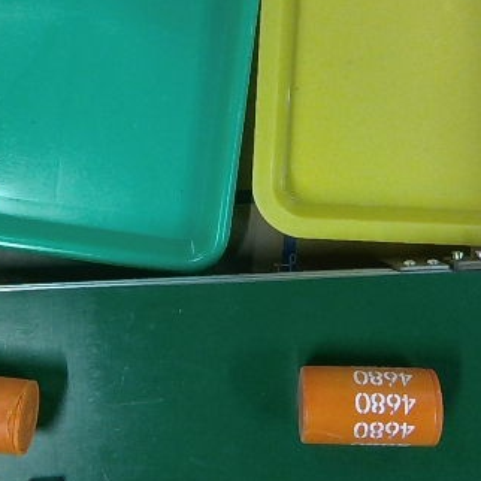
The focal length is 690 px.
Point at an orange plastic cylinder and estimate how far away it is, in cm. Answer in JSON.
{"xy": [350, 405], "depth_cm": 41.4}
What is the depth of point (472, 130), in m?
0.490
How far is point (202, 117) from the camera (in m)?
0.488
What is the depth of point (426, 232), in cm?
47.1
